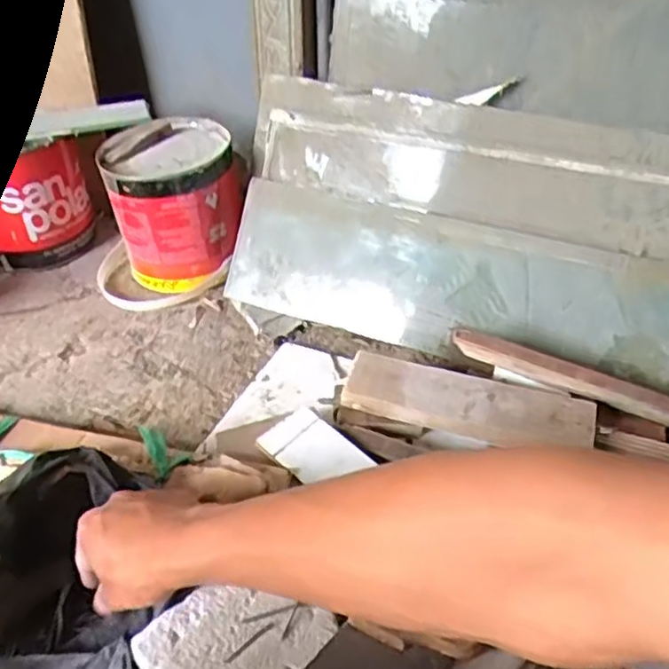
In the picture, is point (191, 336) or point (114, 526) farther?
point (191, 336)

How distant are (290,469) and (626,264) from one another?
359 millimetres

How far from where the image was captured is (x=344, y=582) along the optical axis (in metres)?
0.301

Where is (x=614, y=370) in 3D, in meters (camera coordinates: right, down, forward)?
(0.267, 0.034, 0.653)

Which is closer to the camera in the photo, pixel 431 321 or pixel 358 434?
pixel 358 434

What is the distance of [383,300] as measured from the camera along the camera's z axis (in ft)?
2.358

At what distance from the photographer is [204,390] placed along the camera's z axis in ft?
2.287

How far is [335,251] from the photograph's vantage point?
29.17 inches

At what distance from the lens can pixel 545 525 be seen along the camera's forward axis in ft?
0.803

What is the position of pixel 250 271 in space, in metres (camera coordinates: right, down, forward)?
(-0.095, -0.071, 0.777)

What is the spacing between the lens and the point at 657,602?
21.9 centimetres

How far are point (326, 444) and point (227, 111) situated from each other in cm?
51.4

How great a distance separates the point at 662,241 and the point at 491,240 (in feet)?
0.514

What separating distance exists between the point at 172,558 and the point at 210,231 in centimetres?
46.5

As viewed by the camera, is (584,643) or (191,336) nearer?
(584,643)

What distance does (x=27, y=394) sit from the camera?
0.696 m

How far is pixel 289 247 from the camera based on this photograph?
763 mm

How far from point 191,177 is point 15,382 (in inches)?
11.11

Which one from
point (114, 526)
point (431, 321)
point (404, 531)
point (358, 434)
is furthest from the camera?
point (431, 321)

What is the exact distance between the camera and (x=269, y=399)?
676 mm

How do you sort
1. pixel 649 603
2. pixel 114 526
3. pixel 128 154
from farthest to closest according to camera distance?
1. pixel 128 154
2. pixel 114 526
3. pixel 649 603

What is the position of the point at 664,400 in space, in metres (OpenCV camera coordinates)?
(0.285, 0.057, 0.591)

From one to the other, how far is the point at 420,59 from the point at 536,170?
0.574 ft
